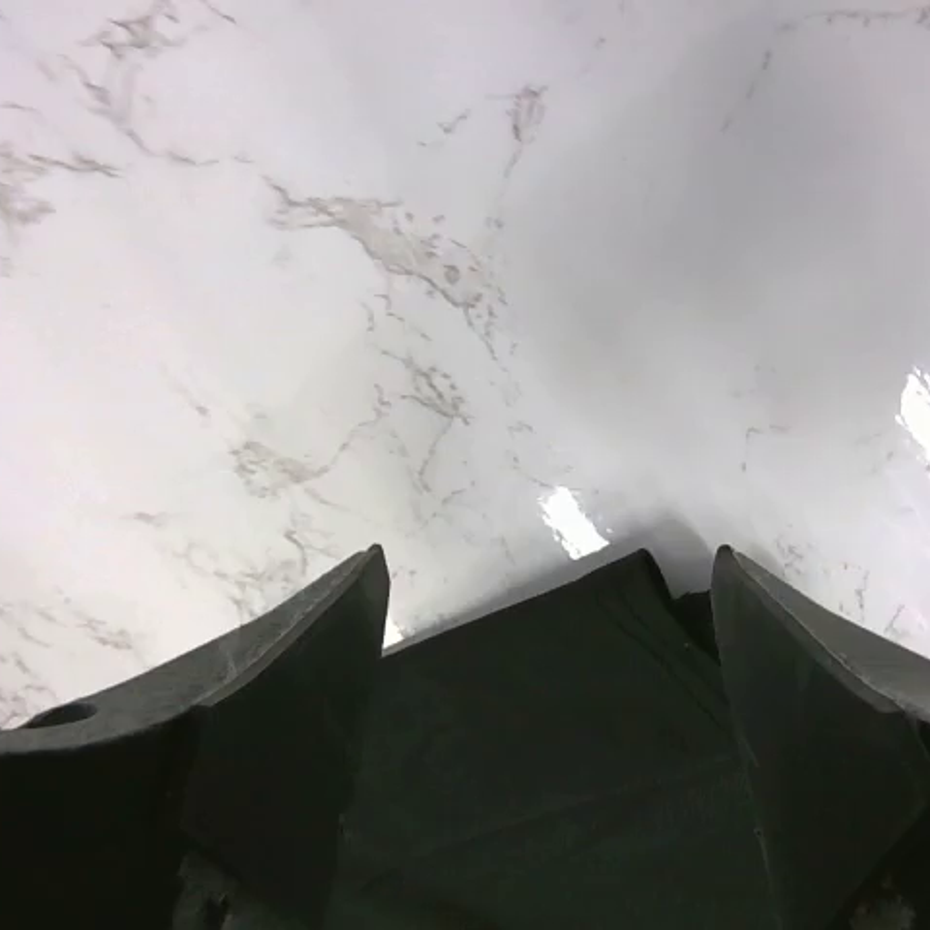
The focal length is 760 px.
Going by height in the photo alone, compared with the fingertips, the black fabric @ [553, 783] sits lower.
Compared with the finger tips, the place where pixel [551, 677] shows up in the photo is lower.
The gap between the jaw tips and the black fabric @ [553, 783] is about 10.9 cm.
